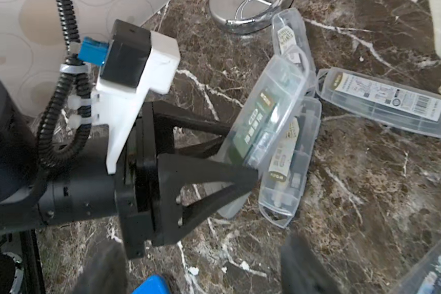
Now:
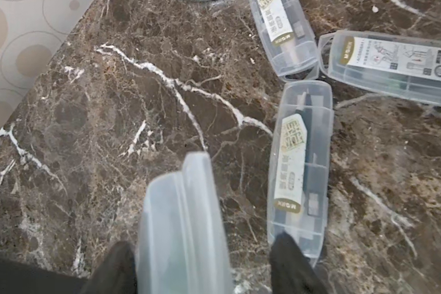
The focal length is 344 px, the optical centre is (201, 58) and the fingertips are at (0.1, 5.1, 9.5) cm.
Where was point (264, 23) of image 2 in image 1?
[281, 54]
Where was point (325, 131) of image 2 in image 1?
[312, 132]
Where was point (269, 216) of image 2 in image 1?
[262, 184]
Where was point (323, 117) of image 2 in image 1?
[312, 123]
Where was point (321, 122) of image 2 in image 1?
[310, 126]
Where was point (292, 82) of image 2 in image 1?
[294, 97]
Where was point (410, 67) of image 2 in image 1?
[377, 97]
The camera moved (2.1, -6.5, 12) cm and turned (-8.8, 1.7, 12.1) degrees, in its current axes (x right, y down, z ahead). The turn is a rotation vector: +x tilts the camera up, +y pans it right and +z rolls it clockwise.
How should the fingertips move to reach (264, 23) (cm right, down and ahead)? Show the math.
Same point in image 1: (281, 54)
Lens distortion: small, but non-square pixels can throw off triangulation
Depth ≈ 34.0 cm
Right of the camera ≈ 6.3 cm
Down from the camera ≈ -3.2 cm
From the fingertips = (right, down, depth) - fingertips = (6.3, -3.2, 34.0) - (0.1, 5.1, 9.5) = (6.2, -8.3, 24.5) cm
Would the fingertips close on that exact spot? no
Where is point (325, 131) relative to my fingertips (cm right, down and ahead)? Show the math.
Same point in image 1: (312, 132)
Lens distortion: small
Corrected for the turn = (312, 132) rotated by (8.8, -1.7, -12.1) degrees = (306, 55)
Disparity in y = 55 - 131 = -76 px
Pixels from centre = 55 - 58 = -3 px
Depth = (focal length · move down - pixels from centre · move ahead) / disparity = (344 · (-6.5) - (-3) · 12) / (-76) = (-2236 - (-36)) / (-76) = -2200 / (-76) = 28.9 cm
Right of the camera ≈ 10.5 cm
Down from the camera ≈ 5.7 cm
From the fingertips = (right, down, depth) - fingertips = (10.5, 5.7, 28.9) - (0.1, 5.1, 9.5) = (10.4, 0.6, 19.4) cm
Would the fingertips close on that exact spot? no
